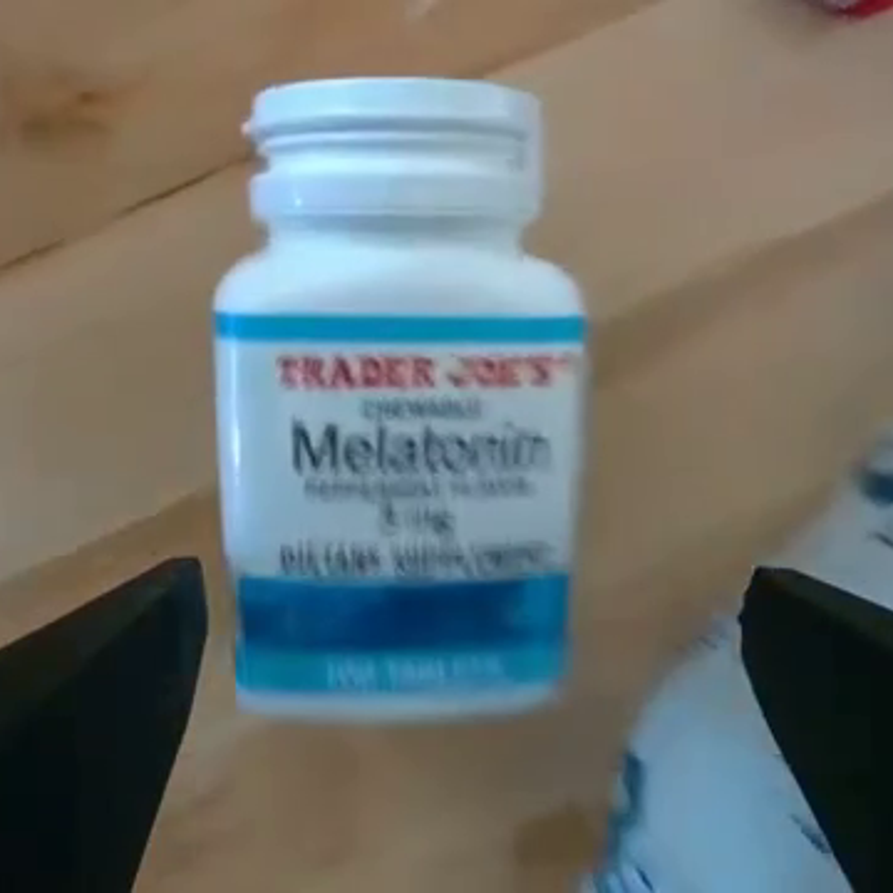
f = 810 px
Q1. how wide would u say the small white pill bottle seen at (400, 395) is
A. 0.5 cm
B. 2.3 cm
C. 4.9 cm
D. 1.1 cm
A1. C

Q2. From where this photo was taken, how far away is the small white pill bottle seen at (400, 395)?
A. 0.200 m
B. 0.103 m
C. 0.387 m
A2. B

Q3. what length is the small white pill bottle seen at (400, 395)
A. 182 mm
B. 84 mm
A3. B

